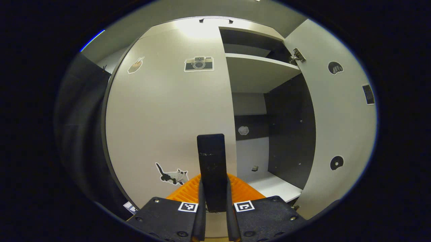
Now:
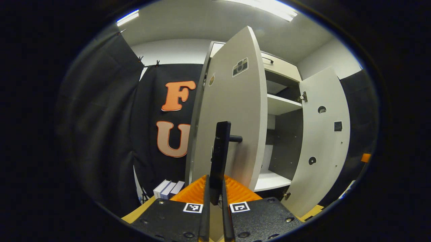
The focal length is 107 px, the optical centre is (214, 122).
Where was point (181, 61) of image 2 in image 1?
hidden
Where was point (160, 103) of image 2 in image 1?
hidden
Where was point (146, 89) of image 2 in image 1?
hidden
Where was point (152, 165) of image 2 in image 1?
hidden
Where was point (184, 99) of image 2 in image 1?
hidden
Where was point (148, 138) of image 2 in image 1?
hidden
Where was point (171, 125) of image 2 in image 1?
hidden
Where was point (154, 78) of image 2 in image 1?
hidden
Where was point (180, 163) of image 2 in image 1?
hidden
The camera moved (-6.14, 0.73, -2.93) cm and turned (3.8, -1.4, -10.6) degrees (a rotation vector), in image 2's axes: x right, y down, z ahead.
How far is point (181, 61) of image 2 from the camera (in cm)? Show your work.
Same point in image 1: hidden, so can't triangulate
Depth ≈ 69.4 cm
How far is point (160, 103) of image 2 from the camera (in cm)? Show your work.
Same point in image 1: hidden, so can't triangulate
Depth ≈ 63.8 cm
